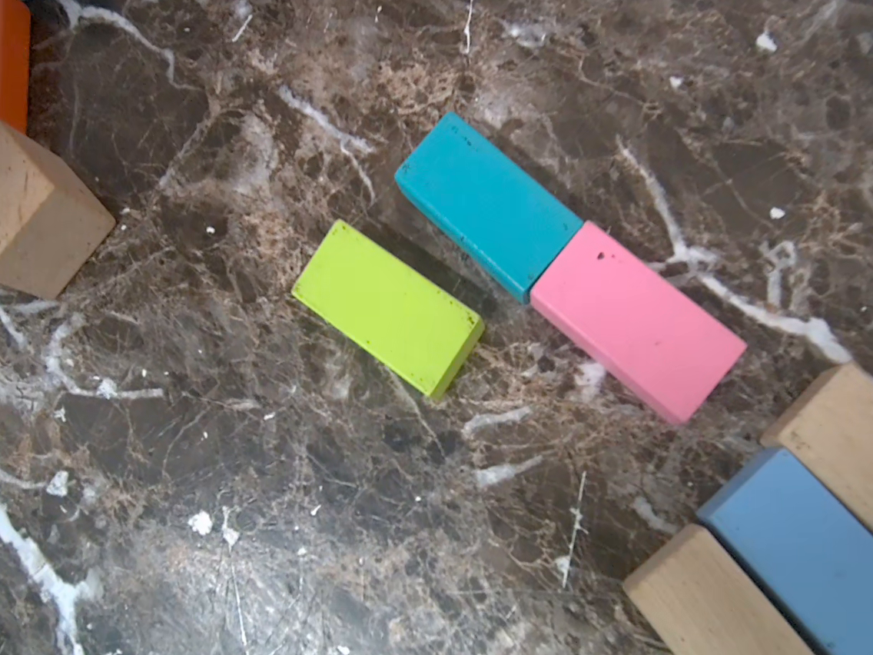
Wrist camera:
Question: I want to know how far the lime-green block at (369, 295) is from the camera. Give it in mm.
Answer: 174 mm

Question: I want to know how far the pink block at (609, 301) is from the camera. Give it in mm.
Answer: 161 mm

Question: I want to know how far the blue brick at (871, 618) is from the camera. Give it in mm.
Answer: 139 mm

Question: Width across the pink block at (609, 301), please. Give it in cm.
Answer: 3.0 cm

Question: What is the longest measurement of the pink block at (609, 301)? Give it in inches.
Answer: 2.4 in

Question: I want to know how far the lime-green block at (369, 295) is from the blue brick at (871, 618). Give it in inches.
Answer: 6.7 in

